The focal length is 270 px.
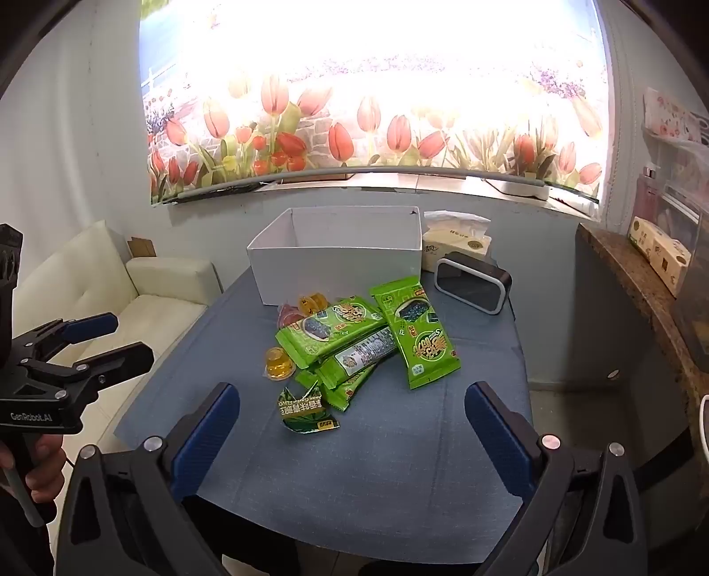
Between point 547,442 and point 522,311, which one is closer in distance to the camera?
point 547,442

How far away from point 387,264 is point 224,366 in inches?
11.58

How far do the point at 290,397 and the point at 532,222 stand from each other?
68.7 centimetres

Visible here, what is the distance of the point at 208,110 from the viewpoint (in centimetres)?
54.7

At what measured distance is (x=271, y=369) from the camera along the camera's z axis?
36.4 centimetres

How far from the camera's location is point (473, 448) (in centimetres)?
25.7

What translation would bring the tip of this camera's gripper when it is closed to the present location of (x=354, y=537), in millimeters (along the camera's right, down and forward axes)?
(3, 188, 65)

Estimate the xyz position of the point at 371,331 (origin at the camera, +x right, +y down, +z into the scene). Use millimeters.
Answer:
(30, 34, 367)

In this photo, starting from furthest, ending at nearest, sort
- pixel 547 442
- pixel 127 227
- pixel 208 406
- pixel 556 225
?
pixel 127 227 → pixel 556 225 → pixel 208 406 → pixel 547 442

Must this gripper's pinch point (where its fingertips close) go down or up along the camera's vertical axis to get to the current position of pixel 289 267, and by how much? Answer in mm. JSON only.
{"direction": "up", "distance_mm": 101}

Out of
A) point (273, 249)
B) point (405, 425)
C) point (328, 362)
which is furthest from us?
point (273, 249)

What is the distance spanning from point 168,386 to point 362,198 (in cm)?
61.5

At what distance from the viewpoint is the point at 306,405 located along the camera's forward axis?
0.293 metres

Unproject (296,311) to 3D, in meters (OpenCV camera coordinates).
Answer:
(-0.084, 0.007, 0.423)

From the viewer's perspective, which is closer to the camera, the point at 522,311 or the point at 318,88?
the point at 318,88

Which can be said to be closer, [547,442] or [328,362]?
[547,442]

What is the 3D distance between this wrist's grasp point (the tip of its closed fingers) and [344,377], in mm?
205

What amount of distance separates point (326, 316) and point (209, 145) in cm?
66.9

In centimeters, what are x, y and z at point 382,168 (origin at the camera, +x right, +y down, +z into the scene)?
(8.1, -34.1, 60.9)

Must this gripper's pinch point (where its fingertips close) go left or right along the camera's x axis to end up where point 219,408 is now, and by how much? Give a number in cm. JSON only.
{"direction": "left", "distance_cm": 4.9}

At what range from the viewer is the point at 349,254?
1.311 feet

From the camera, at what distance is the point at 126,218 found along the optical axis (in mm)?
984

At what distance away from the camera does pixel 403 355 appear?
1.114 feet

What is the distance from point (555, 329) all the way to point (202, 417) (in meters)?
0.978

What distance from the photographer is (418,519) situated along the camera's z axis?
20.3 centimetres

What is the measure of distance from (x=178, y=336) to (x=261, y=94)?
32.91 inches

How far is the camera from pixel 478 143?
1.686 feet
